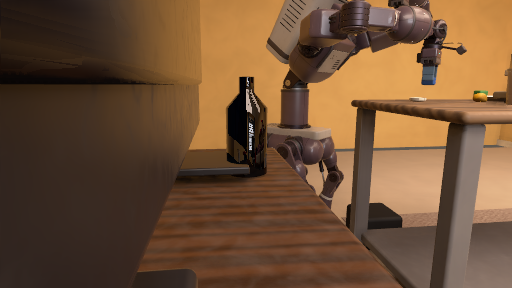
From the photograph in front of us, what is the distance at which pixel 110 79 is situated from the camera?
0.384 feet

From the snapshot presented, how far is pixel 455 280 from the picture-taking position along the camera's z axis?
31.74 inches

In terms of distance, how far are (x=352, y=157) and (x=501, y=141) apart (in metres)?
2.43

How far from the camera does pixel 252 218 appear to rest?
0.57 m

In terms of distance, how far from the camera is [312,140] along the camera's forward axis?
5.440 ft

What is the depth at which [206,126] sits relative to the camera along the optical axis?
12.815 ft

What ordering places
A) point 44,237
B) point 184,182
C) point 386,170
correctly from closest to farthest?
1. point 44,237
2. point 184,182
3. point 386,170

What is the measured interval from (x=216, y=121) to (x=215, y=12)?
50.61 inches

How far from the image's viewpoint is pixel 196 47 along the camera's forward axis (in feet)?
1.98

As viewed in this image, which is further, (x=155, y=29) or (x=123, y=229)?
(x=155, y=29)

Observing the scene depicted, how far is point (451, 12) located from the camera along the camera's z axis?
13.236ft

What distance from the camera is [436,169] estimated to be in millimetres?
3165

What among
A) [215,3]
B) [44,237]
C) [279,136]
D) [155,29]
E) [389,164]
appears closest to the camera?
[44,237]

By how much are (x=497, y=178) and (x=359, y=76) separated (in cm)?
188.5

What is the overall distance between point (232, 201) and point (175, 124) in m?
0.34

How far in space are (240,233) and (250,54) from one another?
11.561 ft

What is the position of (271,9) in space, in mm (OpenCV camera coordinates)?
(186, -1611, 3747)

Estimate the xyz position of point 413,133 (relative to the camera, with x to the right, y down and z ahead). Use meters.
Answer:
(2.156, -0.144, 4.281)

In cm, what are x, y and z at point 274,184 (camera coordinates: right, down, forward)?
(4.5, 9.9, 76.6)

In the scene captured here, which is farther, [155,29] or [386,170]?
[386,170]

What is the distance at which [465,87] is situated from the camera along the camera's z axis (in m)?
4.25

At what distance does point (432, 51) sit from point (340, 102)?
9.714 feet

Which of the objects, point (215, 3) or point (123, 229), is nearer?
point (123, 229)
